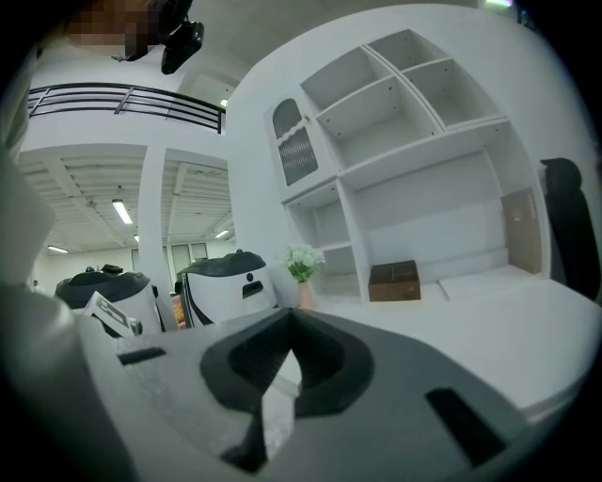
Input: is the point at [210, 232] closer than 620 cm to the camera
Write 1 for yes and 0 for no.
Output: 1
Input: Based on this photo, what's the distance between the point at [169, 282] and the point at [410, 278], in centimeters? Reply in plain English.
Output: Straight-line distance, the point at [169, 282] to the point at [410, 278]: 619.3 cm.
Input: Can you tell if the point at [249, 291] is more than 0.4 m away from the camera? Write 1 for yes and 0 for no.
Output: 1
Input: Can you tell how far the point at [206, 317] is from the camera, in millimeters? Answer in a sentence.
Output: From where the picture was taken, the point at [206, 317] is about 628 mm away.
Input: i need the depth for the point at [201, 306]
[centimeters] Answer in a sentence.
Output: The camera sees the point at [201, 306] at a depth of 64.7 cm.
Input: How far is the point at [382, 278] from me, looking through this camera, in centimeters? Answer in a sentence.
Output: From the lens, the point at [382, 278] is about 50.1 cm away.
